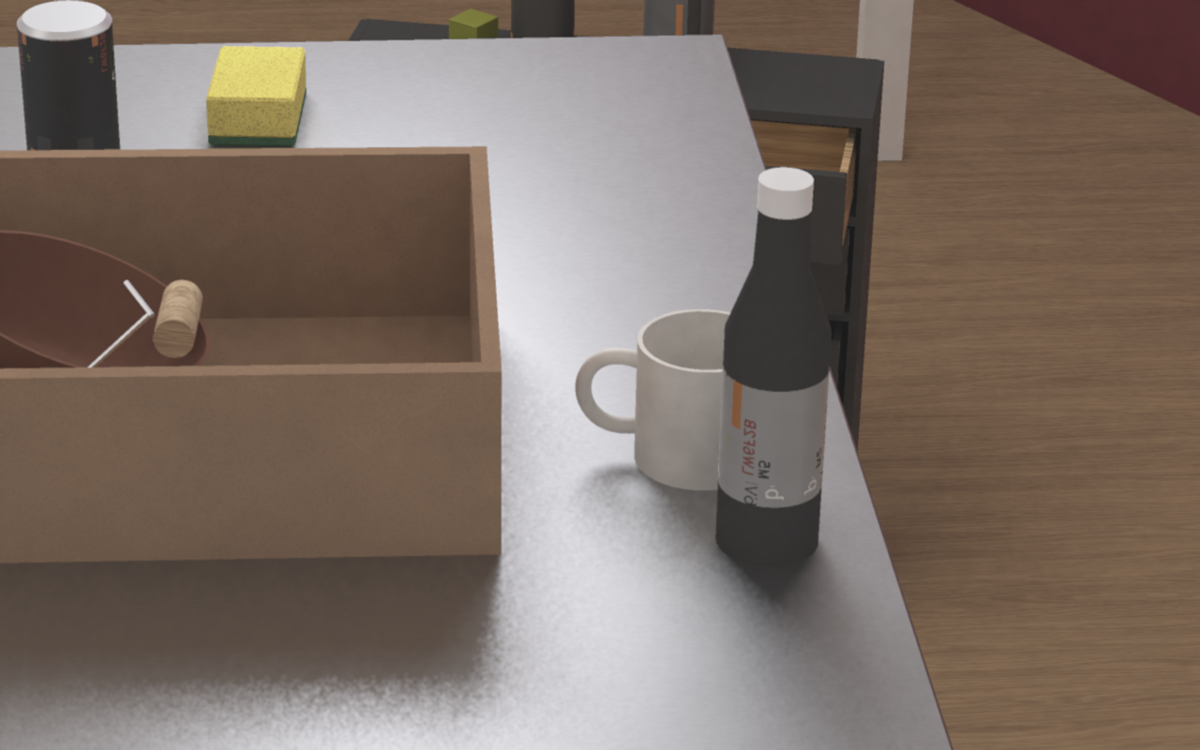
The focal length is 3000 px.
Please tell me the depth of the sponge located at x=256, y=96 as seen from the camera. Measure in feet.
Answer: 7.2 feet
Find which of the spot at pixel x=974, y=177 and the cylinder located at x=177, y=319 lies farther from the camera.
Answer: the spot at pixel x=974, y=177
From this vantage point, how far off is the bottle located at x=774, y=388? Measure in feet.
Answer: 5.5 feet
